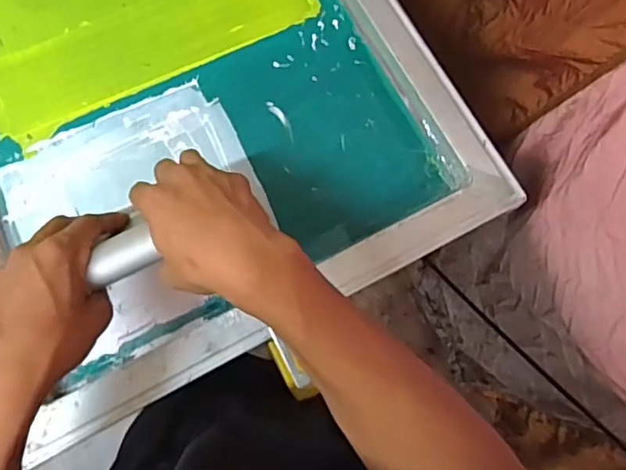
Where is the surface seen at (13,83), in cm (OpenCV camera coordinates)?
(-28.7, -14.5, 50.4)

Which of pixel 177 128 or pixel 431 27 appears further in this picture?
pixel 431 27

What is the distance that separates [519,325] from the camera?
810mm

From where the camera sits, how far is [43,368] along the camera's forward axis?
12.84 inches

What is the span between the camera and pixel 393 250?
48.9 centimetres

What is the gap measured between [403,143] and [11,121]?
37.0 cm

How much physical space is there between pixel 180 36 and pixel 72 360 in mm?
331

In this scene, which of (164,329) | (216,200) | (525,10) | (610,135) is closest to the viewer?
(216,200)

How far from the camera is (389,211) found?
0.525 m

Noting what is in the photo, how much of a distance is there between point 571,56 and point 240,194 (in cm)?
39.8

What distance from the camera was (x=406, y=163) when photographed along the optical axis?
1.757 ft

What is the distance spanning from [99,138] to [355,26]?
278 millimetres

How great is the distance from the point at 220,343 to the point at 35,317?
159 mm

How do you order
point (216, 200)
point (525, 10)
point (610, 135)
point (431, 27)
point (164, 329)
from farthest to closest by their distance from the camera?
point (431, 27) → point (525, 10) → point (610, 135) → point (164, 329) → point (216, 200)

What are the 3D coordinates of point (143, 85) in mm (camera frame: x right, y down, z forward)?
(-166, -146, 519)

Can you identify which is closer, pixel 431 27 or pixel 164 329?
pixel 164 329

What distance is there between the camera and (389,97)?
54.5 cm

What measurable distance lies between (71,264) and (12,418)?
0.093 m

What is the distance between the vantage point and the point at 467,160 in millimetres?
514

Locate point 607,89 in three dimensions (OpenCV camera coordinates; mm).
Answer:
(279, -142, 544)

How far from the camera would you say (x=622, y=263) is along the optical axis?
58.8 centimetres

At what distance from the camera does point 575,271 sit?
653 mm

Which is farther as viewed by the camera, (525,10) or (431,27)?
(431,27)
